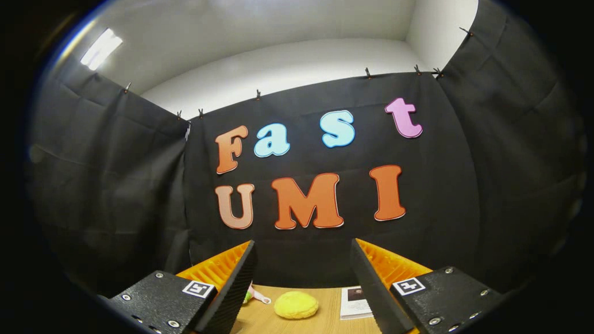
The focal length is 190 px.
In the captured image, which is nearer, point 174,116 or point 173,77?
point 174,116

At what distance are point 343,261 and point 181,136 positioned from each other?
5.333 ft

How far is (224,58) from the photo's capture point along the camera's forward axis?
2.158 meters

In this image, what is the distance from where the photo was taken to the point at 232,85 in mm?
1880

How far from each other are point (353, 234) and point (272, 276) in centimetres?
53.8

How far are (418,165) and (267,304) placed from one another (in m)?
1.065

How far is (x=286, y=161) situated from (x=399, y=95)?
2.877 ft

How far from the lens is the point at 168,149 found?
123.0 cm

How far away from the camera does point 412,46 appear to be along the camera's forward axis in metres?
1.593

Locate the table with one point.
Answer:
(328, 327)

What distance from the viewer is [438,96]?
0.906m

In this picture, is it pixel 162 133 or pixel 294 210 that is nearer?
pixel 294 210

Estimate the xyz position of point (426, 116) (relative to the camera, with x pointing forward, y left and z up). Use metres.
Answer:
(0.901, -0.775, 0.344)

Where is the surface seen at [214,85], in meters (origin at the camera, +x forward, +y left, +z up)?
(1.957, 1.025, 1.141)

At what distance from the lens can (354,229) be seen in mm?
852

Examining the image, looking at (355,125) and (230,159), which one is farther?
(230,159)

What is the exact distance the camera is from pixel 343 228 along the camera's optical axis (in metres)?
0.869

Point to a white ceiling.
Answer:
(288, 13)

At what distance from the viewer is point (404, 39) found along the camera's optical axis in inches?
67.18
